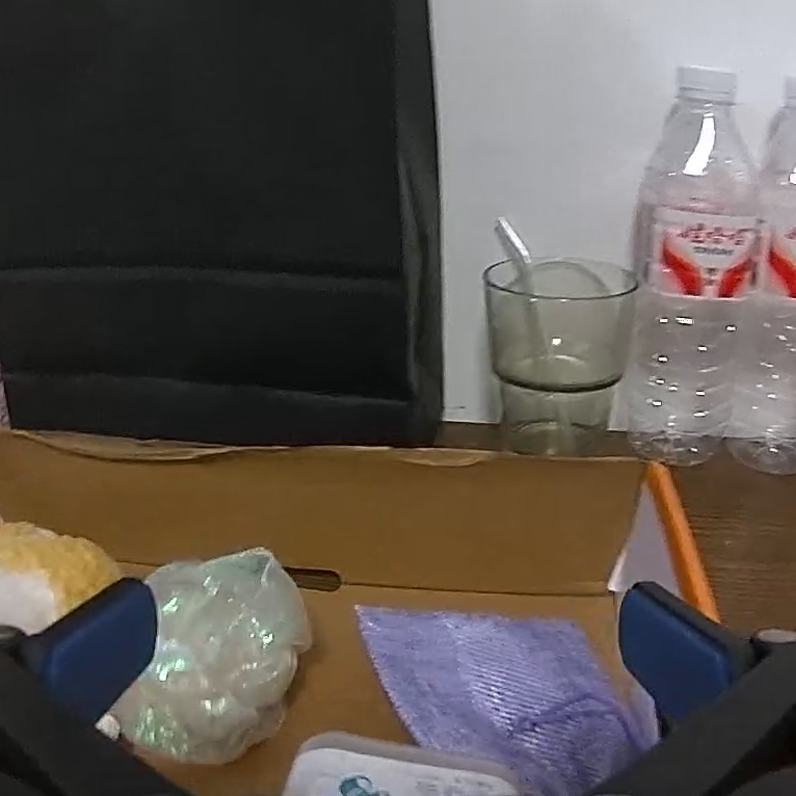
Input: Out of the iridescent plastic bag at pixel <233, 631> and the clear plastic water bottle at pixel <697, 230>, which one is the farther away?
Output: The clear plastic water bottle.
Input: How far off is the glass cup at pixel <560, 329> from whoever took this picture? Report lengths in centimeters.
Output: 39 cm.
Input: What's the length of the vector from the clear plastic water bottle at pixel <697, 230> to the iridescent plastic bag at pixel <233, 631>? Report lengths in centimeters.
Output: 30 cm.
